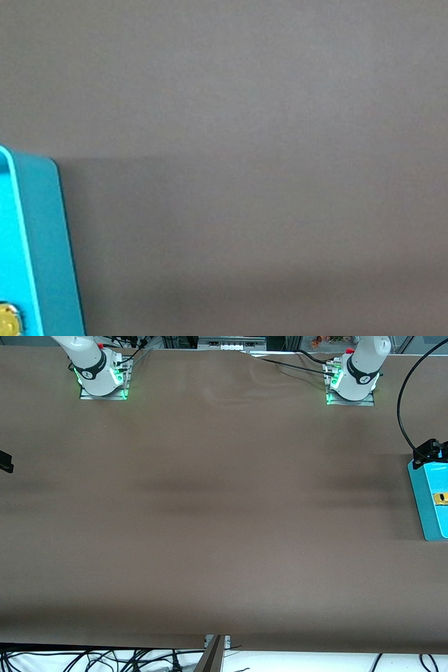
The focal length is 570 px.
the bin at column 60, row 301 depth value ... 47.3 cm
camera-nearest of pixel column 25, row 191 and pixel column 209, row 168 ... Pixel column 25, row 191
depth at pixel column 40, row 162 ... 49.1 cm
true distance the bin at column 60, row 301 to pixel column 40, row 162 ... 11.6 cm
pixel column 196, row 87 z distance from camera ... 52.4 cm
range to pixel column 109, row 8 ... 53.2 cm
